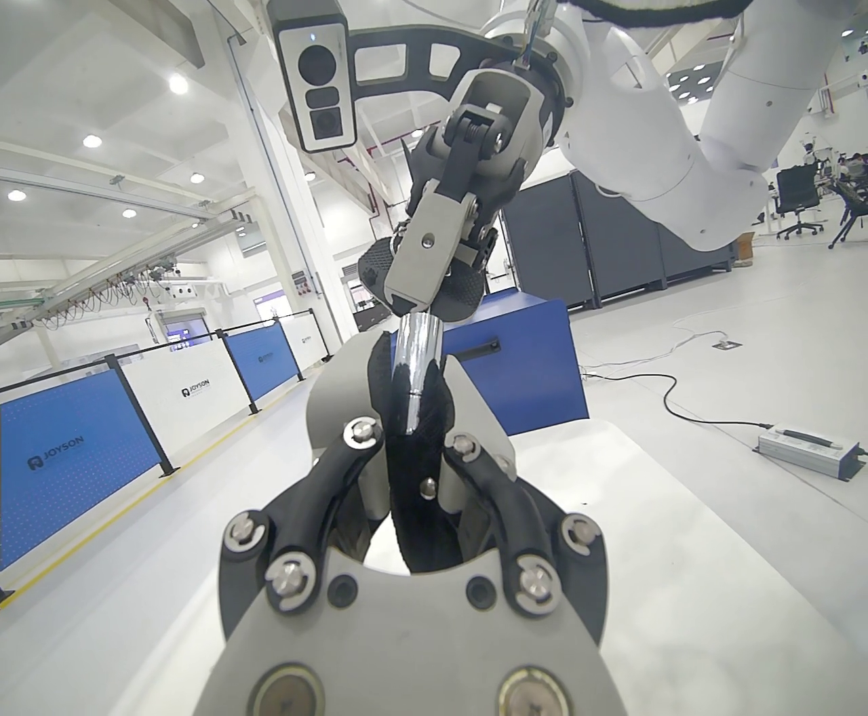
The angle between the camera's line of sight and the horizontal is 12°.
